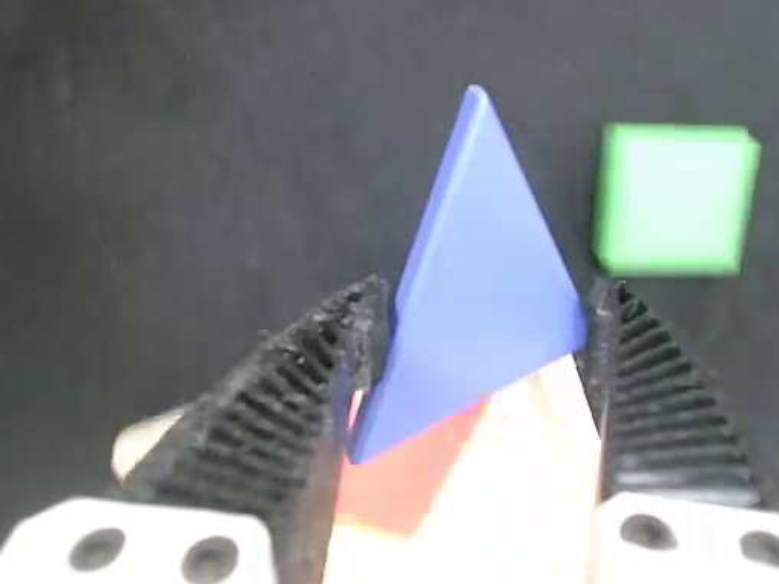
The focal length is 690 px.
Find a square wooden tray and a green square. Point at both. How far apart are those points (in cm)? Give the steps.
Square wooden tray: at (537, 465), depth ≈ 19.9 cm
Green square: at (677, 195), depth ≈ 17.1 cm
Difference across the image ≈ 8.2 cm
Depth difference = 19.9 - 17.1 = 2.8 cm
Distance = √(difference across the image² + depth difference²) = √(8.2² + 2.8²) = 8.7 cm
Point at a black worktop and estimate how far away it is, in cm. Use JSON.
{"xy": [193, 82], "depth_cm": 16.1}
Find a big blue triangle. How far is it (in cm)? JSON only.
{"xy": [479, 258], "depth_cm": 12.3}
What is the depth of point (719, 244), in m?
0.176
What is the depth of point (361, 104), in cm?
16.8
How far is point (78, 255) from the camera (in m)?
0.166
